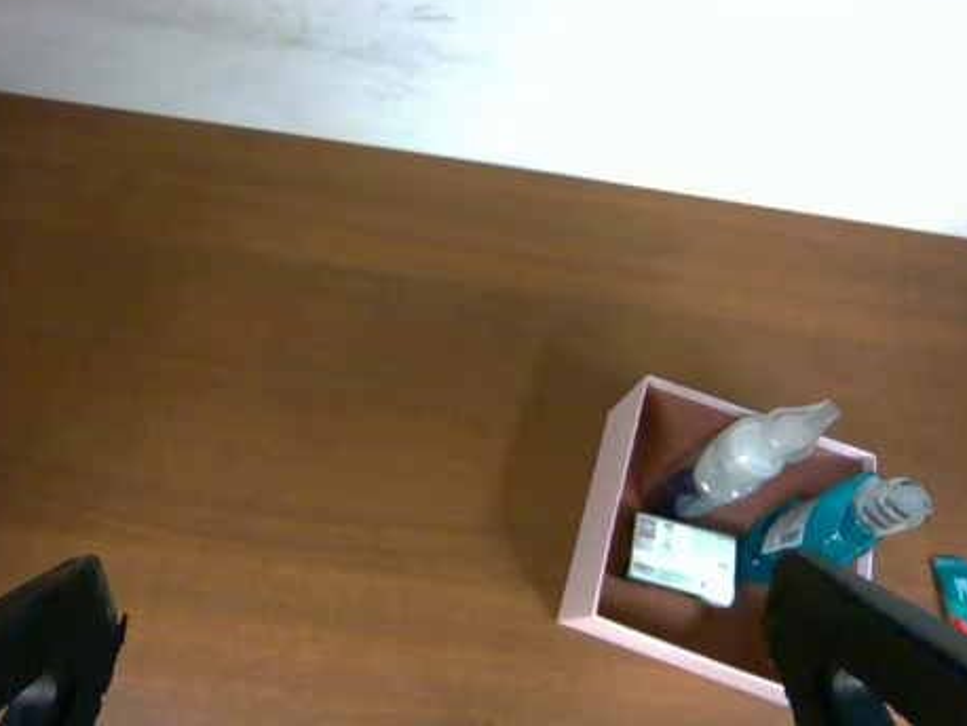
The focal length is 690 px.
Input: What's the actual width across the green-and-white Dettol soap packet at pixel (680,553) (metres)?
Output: 0.052 metres wide.
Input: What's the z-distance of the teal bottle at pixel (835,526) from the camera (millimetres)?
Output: It's about 475 millimetres away.
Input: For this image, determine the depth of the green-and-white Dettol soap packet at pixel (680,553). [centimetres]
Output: Roughly 55.2 centimetres.
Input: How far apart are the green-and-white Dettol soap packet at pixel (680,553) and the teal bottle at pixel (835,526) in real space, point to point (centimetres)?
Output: Around 12.0 centimetres, point to point.
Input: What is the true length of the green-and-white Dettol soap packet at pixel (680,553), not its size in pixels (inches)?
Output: 3.2 inches end to end.
